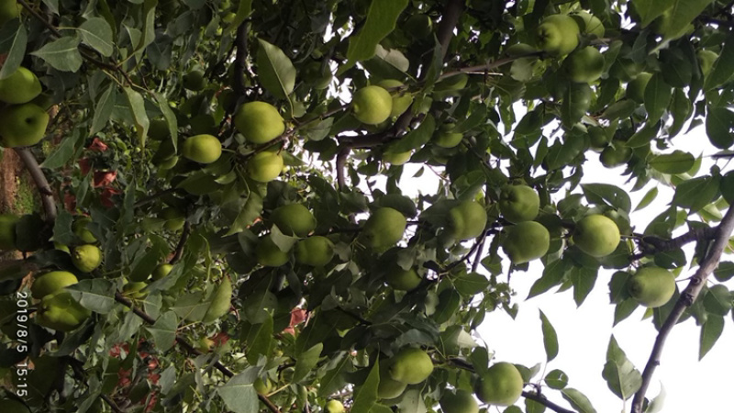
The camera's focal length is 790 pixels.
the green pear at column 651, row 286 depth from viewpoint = 44.2in.
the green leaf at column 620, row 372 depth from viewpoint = 42.8in.
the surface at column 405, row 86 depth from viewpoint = 45.1in.
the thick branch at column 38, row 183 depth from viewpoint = 43.6in.
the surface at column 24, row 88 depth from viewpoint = 39.7in.
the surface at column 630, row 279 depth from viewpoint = 45.1in.
